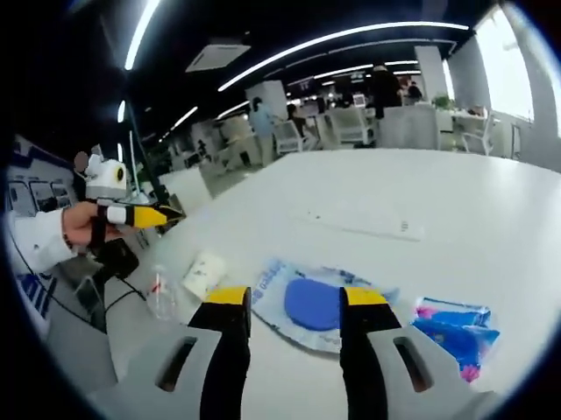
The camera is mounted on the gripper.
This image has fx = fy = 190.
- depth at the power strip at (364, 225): 360 millimeters
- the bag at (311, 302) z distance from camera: 227 millimeters
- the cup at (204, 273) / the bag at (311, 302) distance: 183 millimeters
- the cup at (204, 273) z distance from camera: 277 millimeters
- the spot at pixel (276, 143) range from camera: 3442 millimeters
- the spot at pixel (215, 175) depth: 4651 millimeters
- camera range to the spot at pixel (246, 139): 4298 millimeters
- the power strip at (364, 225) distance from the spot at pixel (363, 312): 314 millimeters
